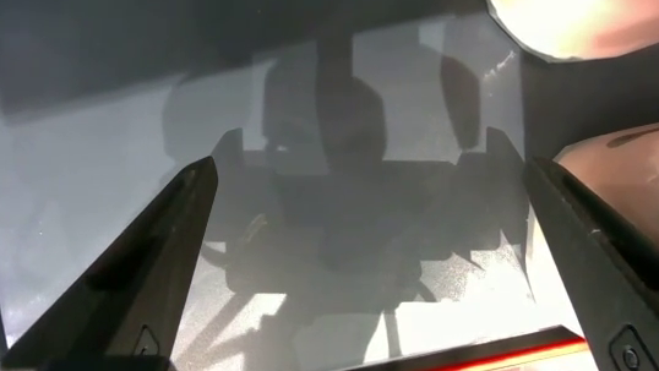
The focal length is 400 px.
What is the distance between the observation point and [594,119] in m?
0.157

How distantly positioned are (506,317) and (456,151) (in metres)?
0.069

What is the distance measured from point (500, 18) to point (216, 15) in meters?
0.114

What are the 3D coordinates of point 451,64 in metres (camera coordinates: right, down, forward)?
(0.050, -0.049, 0.161)

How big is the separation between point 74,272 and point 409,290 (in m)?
0.136

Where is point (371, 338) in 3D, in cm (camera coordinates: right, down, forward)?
(1.7, 6.1, 15.9)

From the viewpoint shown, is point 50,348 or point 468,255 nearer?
point 50,348

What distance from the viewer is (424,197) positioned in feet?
0.524

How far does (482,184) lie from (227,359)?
4.86 inches

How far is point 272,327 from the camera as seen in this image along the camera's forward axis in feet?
0.528

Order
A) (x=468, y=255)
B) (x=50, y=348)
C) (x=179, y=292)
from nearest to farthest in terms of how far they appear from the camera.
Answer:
(x=50, y=348) < (x=179, y=292) < (x=468, y=255)

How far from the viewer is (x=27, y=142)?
16.9cm

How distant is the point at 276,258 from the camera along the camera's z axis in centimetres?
16.2

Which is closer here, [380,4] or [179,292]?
[179,292]

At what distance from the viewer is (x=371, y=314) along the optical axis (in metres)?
0.159

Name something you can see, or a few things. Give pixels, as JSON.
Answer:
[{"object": "pinkish pack", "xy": [600, 1]}]

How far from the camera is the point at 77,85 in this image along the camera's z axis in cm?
16.8

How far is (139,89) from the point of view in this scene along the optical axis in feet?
0.549
